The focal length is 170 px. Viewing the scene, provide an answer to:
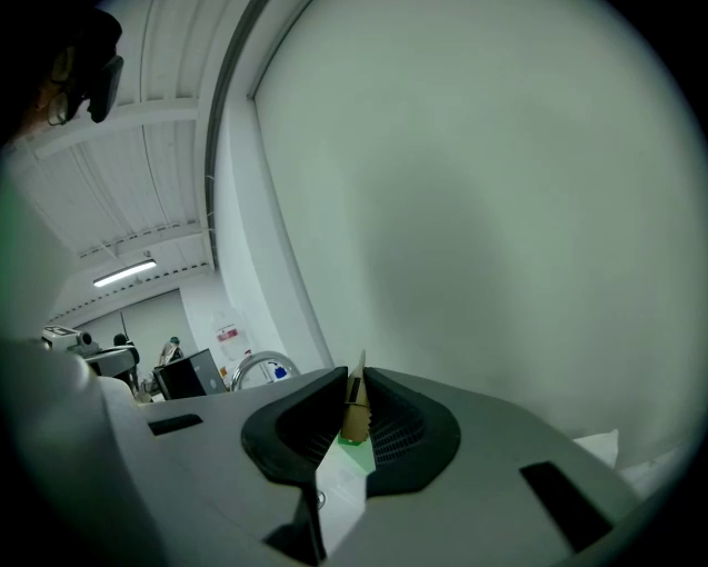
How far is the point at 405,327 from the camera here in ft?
1.153

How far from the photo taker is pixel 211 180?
1.351 metres

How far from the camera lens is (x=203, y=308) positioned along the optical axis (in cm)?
307.9

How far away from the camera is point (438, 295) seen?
0.282 metres

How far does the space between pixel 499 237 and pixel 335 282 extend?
40.2 centimetres

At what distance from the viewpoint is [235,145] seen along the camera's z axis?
564 mm

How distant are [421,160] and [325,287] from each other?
423 millimetres

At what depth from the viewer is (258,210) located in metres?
0.597

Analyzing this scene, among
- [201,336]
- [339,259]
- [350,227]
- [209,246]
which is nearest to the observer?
[350,227]

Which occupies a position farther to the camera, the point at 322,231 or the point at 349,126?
the point at 322,231

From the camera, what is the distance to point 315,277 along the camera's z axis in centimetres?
56.1

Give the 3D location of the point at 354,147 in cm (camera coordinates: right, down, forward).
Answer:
(0.0, -30.7, 31.7)

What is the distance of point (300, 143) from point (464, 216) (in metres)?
0.540

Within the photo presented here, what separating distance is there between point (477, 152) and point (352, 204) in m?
0.265

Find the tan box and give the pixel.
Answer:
(355, 409)

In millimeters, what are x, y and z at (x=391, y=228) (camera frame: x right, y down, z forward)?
(74, -108, 315)

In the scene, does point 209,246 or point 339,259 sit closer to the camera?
point 339,259

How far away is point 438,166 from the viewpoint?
22.1 centimetres
